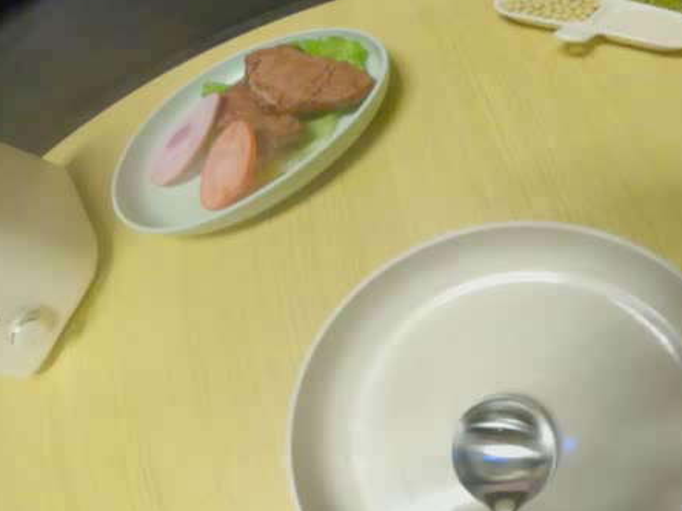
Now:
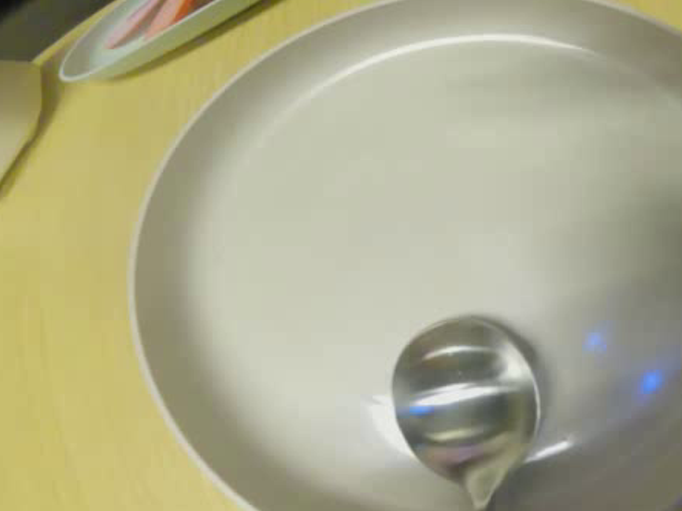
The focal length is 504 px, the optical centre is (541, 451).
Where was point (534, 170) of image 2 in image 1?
[581, 393]
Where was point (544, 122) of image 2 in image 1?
[583, 352]
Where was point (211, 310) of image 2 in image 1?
[347, 496]
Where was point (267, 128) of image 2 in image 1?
[367, 346]
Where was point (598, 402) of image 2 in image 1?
out of view
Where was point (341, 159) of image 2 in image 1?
[435, 381]
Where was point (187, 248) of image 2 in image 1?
[319, 447]
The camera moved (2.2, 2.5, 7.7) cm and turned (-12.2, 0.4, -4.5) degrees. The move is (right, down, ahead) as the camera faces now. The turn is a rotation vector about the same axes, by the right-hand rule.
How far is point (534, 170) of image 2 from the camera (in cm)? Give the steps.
In image 1: (581, 393)
Lens distortion: too large to triangulate
Depth by eye ≈ 13.2 cm
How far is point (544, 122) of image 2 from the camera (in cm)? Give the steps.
In image 1: (583, 352)
Lens distortion: too large to triangulate
Depth by eye ≈ 12.7 cm
